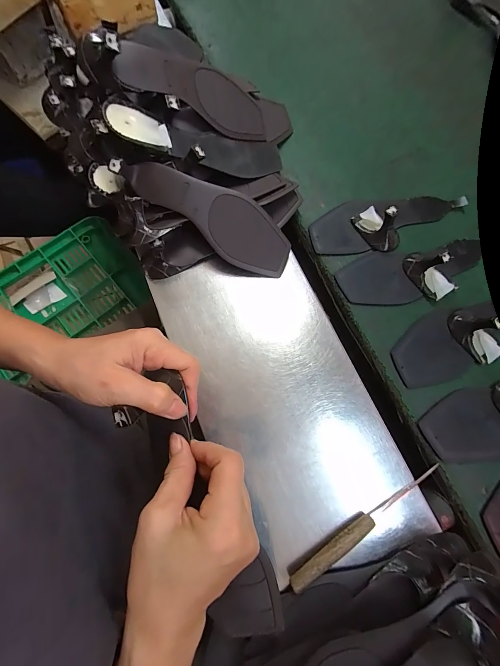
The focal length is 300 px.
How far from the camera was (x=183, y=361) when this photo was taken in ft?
0.787

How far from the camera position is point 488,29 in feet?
1.973

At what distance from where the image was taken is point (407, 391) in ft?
1.229

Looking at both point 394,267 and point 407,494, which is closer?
point 407,494

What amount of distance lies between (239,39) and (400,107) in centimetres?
32.9

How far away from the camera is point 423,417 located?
366mm

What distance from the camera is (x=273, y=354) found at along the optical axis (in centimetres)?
36.3

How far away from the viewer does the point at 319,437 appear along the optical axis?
0.335m

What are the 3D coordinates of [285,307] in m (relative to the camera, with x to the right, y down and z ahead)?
(0.047, -0.034, 0.385)

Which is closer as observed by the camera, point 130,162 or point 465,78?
point 130,162

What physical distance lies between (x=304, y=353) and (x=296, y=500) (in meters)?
0.163

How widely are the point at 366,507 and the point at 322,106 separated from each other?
24.41 inches

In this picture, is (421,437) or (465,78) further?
(465,78)

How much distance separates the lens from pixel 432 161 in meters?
0.488

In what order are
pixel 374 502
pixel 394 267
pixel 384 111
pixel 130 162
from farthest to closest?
pixel 384 111
pixel 394 267
pixel 130 162
pixel 374 502

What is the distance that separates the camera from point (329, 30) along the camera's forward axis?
0.554 m

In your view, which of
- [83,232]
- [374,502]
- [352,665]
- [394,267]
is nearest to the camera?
[352,665]

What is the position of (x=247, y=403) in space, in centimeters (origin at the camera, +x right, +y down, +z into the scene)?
(-0.3, 8.2, 34.5)

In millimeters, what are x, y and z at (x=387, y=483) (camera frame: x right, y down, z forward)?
(151, 165, 324)

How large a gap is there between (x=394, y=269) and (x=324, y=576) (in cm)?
38.1

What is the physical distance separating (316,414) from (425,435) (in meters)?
0.140

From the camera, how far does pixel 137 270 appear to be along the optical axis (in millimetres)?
644

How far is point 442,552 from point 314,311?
28.6cm
